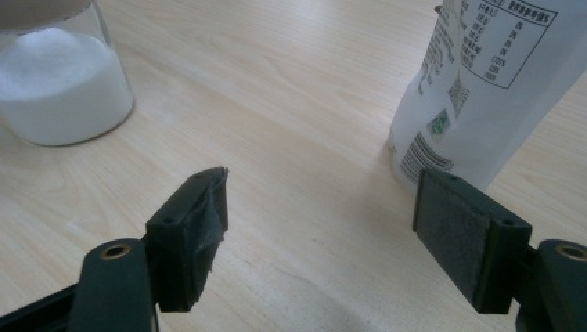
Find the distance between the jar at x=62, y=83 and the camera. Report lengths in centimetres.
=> It's 17.1 centimetres away.
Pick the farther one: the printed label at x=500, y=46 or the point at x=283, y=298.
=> It would be the point at x=283, y=298.
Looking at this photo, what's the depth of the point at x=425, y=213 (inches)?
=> I'd estimate 3.7 inches.
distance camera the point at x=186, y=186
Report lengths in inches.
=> The camera is 3.3 inches from the point at x=186, y=186.
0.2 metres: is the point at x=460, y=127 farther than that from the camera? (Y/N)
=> N
